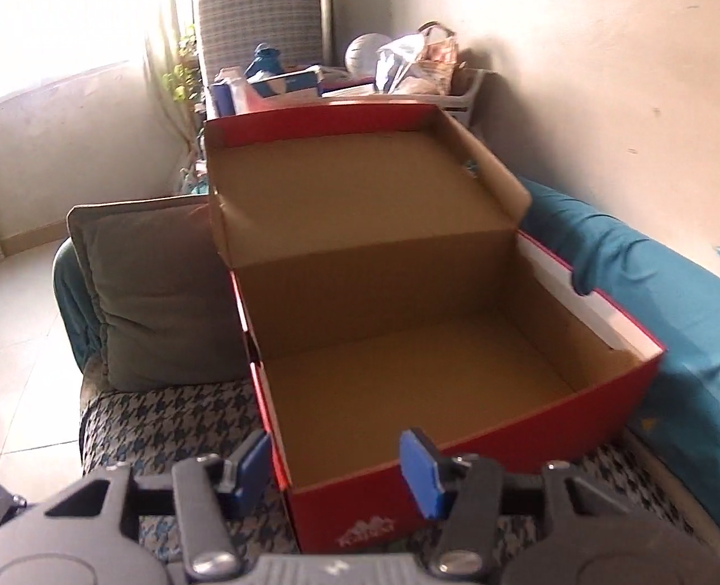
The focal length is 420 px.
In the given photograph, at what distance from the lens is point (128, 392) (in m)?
0.436

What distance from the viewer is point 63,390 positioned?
1.205 m

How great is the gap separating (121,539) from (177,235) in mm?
438

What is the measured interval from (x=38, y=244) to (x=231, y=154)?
2.926 meters

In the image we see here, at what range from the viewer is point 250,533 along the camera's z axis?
0.947 ft

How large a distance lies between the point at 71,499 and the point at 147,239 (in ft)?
1.389

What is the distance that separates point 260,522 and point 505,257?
399 millimetres

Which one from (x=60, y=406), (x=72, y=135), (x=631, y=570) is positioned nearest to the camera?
(x=631, y=570)

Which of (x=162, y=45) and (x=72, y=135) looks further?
(x=72, y=135)

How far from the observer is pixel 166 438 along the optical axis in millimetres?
372

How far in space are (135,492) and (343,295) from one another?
37.1 centimetres

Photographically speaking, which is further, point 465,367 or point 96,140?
point 96,140

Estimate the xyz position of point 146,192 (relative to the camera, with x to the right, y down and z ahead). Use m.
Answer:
(-1.308, -0.660, 2.311)

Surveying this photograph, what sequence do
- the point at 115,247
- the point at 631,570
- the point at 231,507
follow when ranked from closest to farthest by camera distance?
the point at 631,570 < the point at 231,507 < the point at 115,247

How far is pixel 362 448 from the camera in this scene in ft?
1.197

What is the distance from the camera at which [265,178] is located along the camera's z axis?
466mm

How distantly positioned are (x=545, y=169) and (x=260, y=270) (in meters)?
0.452

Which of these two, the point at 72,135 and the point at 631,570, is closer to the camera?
the point at 631,570

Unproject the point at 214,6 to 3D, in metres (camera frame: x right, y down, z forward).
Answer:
(-0.391, -0.829, 0.931)

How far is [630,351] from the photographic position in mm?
332

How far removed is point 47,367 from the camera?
131.0cm

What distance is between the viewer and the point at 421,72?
62.5 cm

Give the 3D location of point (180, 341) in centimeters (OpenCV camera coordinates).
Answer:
(-20.6, 5.3, 44.6)
